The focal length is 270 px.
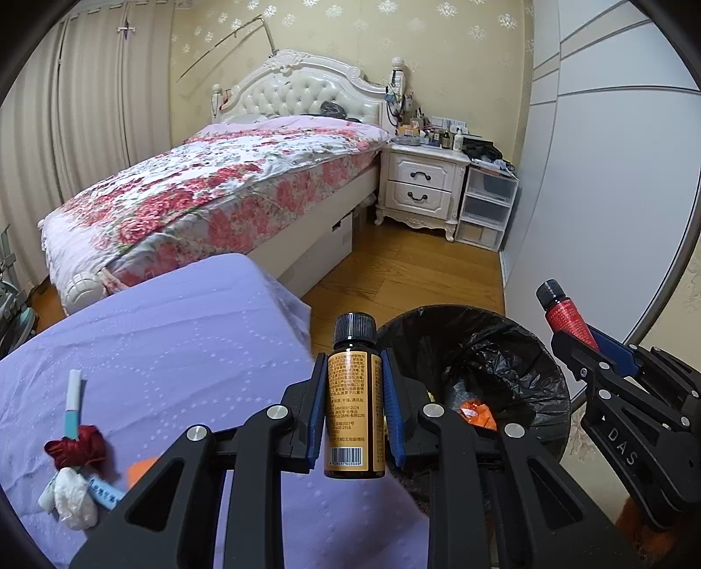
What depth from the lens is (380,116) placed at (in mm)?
1616

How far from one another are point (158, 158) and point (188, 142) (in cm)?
59.3

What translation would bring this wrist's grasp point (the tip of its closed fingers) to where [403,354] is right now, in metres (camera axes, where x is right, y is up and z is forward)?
(0.066, -0.046, 0.220)

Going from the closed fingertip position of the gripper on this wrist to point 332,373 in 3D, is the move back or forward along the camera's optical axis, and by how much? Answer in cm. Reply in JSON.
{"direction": "back", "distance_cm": 2.6}

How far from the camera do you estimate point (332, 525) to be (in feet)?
0.353

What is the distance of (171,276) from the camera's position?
0.281 meters

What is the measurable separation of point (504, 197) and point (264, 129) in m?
1.604

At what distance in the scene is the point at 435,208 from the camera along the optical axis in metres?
1.543

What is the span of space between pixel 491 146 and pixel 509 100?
493 mm

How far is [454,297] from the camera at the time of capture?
1231 mm

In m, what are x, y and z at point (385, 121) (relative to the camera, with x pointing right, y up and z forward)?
(0.221, 1.235, 1.625)

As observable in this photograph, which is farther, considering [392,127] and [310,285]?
[392,127]

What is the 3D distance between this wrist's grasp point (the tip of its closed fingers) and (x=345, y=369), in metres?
0.029

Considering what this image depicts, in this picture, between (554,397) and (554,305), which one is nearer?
(554,305)

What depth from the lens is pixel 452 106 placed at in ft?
4.751

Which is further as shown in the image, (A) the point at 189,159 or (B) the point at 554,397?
(A) the point at 189,159

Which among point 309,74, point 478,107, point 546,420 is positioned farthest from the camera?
point 309,74

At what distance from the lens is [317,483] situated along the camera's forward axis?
127 millimetres

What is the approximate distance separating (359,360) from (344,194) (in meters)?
1.245

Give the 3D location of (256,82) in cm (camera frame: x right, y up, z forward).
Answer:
(-86.3, 187.3, 169.8)

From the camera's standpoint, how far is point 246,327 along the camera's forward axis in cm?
22.2

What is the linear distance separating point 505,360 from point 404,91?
1.900 m

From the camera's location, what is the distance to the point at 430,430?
0.238 feet

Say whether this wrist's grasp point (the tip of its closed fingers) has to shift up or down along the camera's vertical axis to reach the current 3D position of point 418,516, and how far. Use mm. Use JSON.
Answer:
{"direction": "down", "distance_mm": 94}

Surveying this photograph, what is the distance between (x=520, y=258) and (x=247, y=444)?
1320mm

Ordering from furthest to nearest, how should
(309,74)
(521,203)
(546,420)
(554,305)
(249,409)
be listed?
(309,74), (521,203), (546,420), (249,409), (554,305)

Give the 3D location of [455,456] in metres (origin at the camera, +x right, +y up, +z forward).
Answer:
(0.027, -0.043, 0.058)
